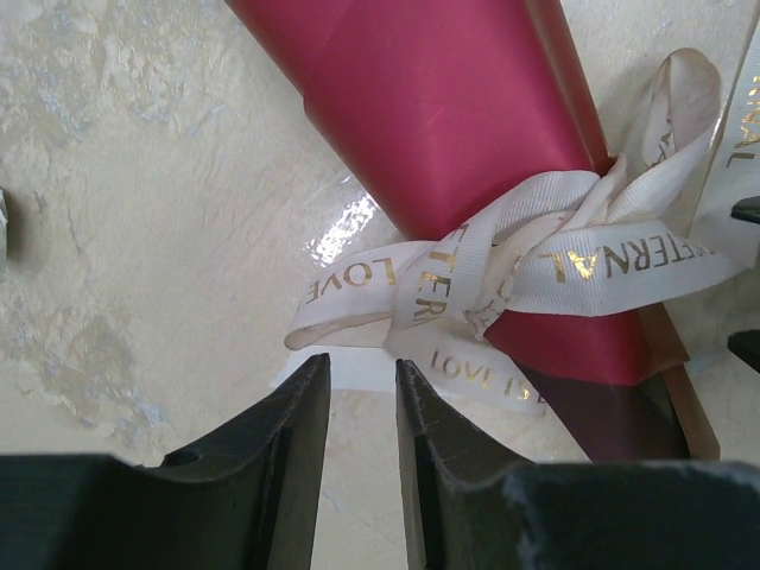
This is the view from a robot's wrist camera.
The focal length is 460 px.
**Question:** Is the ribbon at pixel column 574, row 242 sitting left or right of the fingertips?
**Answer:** right

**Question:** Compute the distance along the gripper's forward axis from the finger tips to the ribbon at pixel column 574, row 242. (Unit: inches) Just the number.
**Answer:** 0.6

